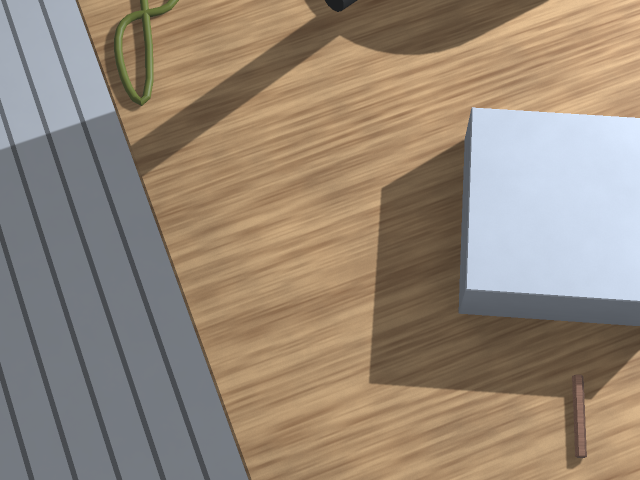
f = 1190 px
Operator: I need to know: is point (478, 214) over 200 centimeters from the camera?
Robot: no
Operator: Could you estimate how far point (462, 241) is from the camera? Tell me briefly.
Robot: About 87.5 centimeters from the camera.
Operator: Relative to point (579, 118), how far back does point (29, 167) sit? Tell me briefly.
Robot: Just about 92.5 centimeters.
